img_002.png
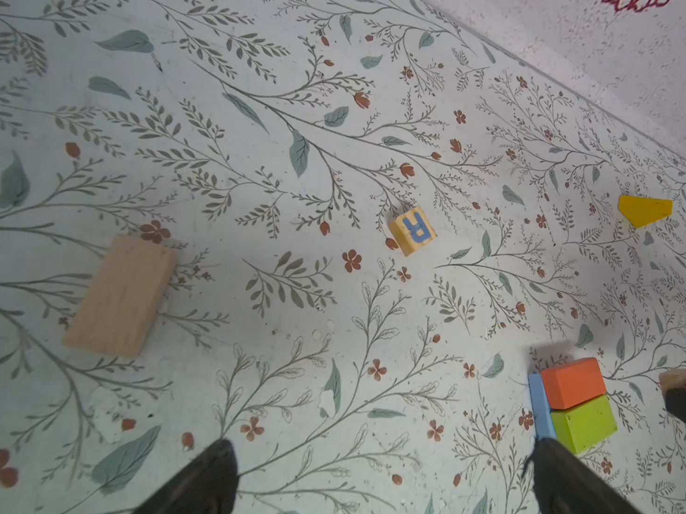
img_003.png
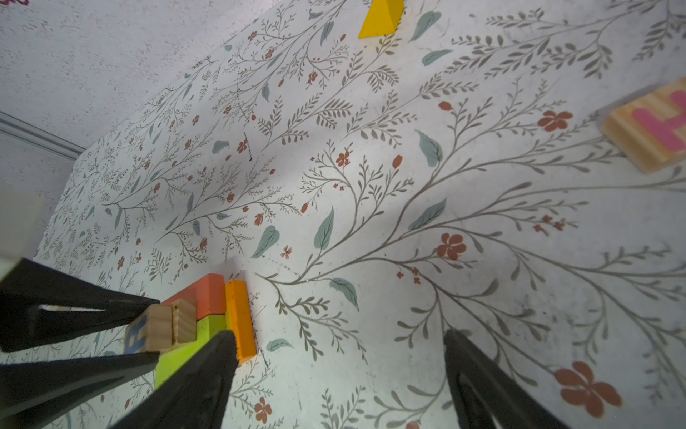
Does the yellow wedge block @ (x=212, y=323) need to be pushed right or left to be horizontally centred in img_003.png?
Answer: right
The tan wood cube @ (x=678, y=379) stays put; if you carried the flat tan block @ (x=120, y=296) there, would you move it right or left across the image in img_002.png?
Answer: right
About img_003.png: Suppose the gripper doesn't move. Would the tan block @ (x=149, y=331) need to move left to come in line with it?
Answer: nope
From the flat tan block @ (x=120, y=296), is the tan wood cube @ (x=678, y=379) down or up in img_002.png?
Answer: down
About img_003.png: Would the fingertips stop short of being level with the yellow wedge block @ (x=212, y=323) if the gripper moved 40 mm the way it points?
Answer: yep
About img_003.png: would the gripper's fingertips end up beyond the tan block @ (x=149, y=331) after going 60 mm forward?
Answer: yep
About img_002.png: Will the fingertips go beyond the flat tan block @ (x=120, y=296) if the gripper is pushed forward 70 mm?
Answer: nope
